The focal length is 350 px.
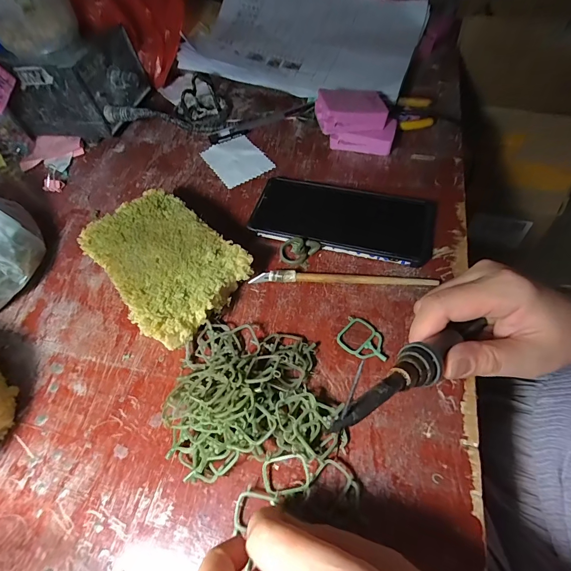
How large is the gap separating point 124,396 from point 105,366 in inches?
1.26

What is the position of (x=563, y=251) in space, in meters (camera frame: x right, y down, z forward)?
(1.056, -0.128, 1.326)

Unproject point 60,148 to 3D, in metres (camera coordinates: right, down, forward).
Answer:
(-0.282, -0.172, 0.438)

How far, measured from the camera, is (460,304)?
209mm

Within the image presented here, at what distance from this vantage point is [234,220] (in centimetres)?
34.9

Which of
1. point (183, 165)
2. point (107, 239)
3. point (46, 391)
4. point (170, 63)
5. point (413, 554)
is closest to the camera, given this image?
point (413, 554)

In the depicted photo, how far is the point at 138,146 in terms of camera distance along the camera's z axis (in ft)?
1.440

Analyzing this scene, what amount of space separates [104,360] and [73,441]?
59 mm

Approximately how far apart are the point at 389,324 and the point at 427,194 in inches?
6.18

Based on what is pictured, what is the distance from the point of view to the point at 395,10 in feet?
1.744

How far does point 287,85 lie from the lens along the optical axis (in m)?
0.454

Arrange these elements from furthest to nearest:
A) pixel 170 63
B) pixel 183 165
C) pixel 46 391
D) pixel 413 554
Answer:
pixel 170 63
pixel 183 165
pixel 46 391
pixel 413 554

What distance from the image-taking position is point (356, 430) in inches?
9.19

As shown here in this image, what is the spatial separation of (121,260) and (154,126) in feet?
0.890

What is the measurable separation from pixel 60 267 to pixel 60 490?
0.198 meters

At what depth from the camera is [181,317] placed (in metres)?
0.255

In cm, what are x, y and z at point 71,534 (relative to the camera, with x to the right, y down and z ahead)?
(-13.0, 15.1, 21.2)

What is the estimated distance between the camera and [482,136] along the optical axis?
0.591m

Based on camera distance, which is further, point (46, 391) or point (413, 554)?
point (46, 391)

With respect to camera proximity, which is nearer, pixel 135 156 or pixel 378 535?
pixel 378 535

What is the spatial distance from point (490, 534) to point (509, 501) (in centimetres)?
2.9

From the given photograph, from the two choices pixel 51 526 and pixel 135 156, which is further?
pixel 135 156

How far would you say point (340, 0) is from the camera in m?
0.517
